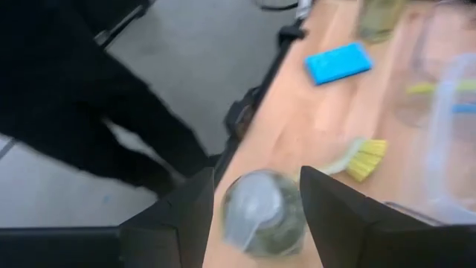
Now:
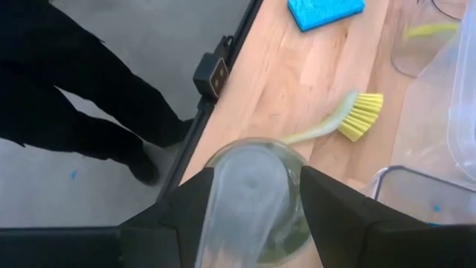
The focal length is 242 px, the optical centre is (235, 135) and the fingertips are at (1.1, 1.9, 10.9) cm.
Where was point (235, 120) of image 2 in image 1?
[256, 157]
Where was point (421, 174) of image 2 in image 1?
[407, 209]
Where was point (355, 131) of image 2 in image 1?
[360, 172]
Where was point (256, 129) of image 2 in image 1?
[274, 167]
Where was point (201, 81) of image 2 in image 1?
[229, 124]
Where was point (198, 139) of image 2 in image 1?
[223, 172]
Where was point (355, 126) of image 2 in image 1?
[360, 168]
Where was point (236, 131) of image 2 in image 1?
[256, 167]
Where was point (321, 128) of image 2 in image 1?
[331, 168]
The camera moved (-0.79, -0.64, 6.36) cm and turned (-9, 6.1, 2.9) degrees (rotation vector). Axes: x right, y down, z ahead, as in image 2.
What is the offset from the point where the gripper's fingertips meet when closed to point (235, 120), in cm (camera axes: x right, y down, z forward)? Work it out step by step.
In image 1: (256, 157)
Lens distortion: small
Without the rotation = (256, 157) rotated by (9, -6.1, -2.9) degrees = (230, 118)
Shift in x = 230 − 235 = -5 px, too small to triangulate
Depth by eye ≈ 34.6 cm
Right of the camera = (x − centre x) × depth / focal length = (235 − 235) × 34.6 / 242 = 0.0 cm
Down from the camera = (y − centre y) × depth / focal length = (120 − 135) × 34.6 / 242 = -2.1 cm
Offset = (right, down, depth) − fingertips = (0.0, -2.1, 34.6) − (1.1, 1.9, 10.9) = (-1.1, -4.0, 23.7) cm
Between the fingers? no
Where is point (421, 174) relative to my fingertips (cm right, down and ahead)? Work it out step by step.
In image 1: (407, 209)
Lens distortion: small
Without the rotation = (407, 209) rotated by (9, -6.1, -2.9) degrees = (369, 158)
Shift in x = 369 − 421 = -52 px
Pixels from centre = 369 − 235 = 134 px
Depth = (focal length × move right − pixels from centre × move ahead) / shift = (242 × (-0.79) − 134 × 6.36) / (-52) = (-191.18 − 852.24) / (-52) = -1043.42 / (-52) = 20.1 cm
Right of the camera ≈ 15.7 cm
Down from the camera ≈ 3.3 cm
Offset = (right, down, depth) − fingertips = (15.7, 3.3, 20.1) − (1.1, 1.9, 10.9) = (14.6, 1.4, 9.2) cm
Between the fingers? no
